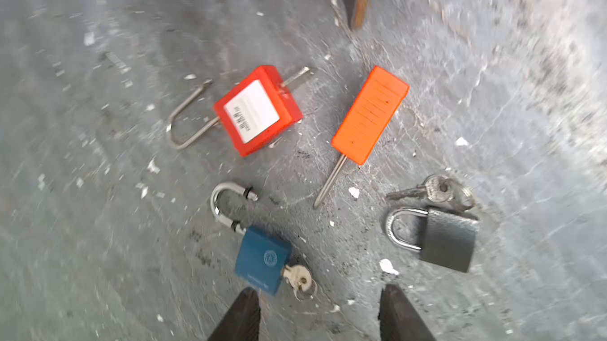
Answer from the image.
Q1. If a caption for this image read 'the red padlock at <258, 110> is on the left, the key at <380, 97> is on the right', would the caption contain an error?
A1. no

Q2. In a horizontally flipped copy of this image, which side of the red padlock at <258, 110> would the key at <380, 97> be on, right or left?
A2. left

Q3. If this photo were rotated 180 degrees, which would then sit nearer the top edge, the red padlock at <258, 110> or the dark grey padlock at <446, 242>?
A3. the dark grey padlock

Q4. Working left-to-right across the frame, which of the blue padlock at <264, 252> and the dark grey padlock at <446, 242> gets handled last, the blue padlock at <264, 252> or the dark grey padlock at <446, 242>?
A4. the dark grey padlock

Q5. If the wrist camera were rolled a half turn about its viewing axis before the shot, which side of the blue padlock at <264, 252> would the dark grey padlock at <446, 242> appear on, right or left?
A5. left

